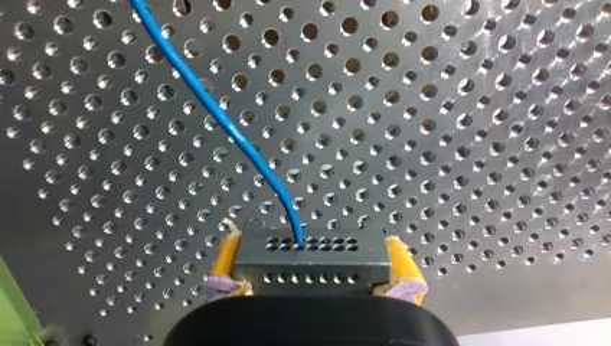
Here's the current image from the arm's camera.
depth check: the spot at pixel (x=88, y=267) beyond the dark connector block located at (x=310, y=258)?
Yep
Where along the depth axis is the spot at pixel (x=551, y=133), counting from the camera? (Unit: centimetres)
25.2 centimetres from the camera.
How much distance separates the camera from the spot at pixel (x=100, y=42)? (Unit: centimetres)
22.0 centimetres.
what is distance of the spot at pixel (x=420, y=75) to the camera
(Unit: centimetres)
The spot at pixel (x=420, y=75) sits about 23.3 centimetres away.
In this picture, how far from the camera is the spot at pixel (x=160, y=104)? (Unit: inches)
Close to 9.3 inches.
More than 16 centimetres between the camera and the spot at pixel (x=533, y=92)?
Yep
